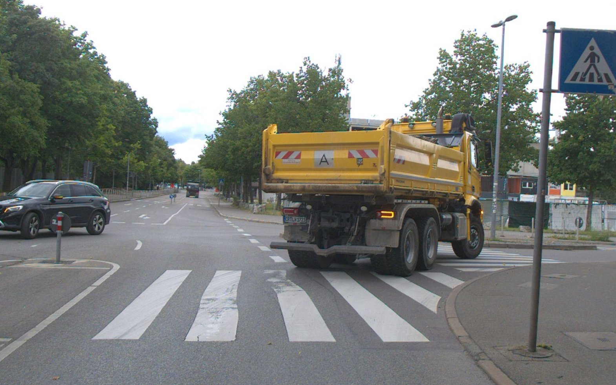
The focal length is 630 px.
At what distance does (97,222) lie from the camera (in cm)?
2048

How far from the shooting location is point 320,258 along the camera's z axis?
1263 centimetres

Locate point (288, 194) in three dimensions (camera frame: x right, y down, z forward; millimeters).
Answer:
(-376, 29, 12225)

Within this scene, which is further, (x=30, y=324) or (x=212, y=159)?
(x=212, y=159)

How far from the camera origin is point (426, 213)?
1376 cm

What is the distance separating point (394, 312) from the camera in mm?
8264

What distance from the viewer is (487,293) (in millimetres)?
9640

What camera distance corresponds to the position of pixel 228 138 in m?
63.8

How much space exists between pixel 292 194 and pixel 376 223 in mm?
1829

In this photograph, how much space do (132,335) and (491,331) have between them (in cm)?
389

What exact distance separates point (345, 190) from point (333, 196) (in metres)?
1.60

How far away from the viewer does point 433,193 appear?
13.2 meters

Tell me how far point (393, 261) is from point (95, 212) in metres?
12.0

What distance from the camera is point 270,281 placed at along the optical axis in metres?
10.9

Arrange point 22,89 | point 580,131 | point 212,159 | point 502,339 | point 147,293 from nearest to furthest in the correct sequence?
1. point 502,339
2. point 147,293
3. point 580,131
4. point 22,89
5. point 212,159

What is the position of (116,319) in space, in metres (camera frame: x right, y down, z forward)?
(-2.27, 1.44, 7.51)

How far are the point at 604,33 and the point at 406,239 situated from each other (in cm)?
628

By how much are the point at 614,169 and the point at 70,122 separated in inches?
1730

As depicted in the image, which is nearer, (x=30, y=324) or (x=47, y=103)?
(x=30, y=324)

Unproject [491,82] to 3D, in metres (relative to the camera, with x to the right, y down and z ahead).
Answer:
(10.58, -6.04, 36.85)

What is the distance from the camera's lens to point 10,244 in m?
16.3

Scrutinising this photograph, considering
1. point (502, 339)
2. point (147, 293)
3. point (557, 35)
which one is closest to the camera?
point (557, 35)

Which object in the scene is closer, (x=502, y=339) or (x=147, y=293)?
(x=502, y=339)
